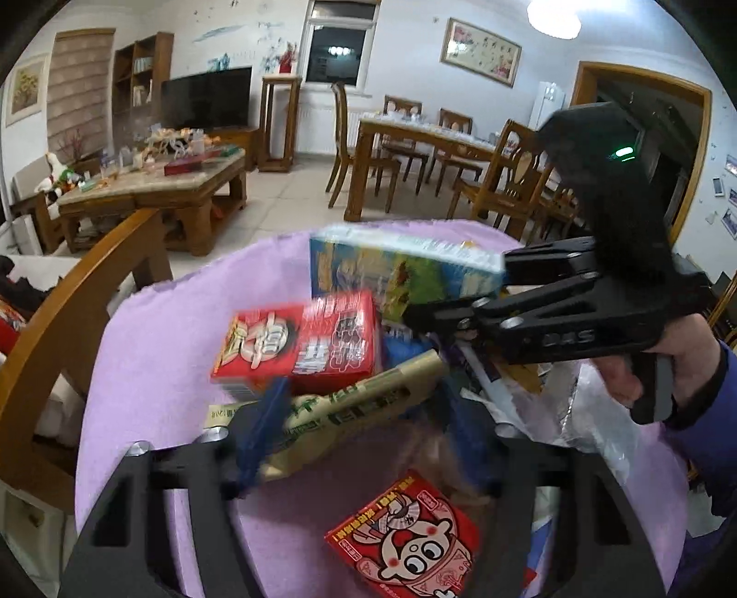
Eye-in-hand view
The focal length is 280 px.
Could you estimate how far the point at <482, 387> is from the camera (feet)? 0.4 feet
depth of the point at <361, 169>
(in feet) 5.8 feet
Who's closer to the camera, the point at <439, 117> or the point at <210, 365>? the point at <210, 365>
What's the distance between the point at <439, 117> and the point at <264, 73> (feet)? 7.0 feet
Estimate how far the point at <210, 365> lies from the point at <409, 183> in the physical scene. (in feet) 10.9 feet
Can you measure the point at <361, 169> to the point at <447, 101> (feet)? 6.8 feet
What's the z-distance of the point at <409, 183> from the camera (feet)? 10.1 feet
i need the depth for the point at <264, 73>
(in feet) 7.4 feet
